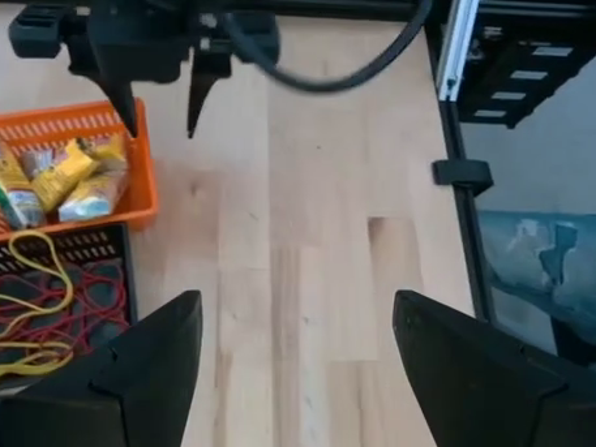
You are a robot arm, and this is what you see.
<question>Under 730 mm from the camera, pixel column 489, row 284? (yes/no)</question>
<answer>Yes</answer>
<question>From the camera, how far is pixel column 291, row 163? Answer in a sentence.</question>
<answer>The depth is 421 mm.</answer>
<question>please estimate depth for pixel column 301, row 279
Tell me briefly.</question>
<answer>380 mm, roughly.</answer>
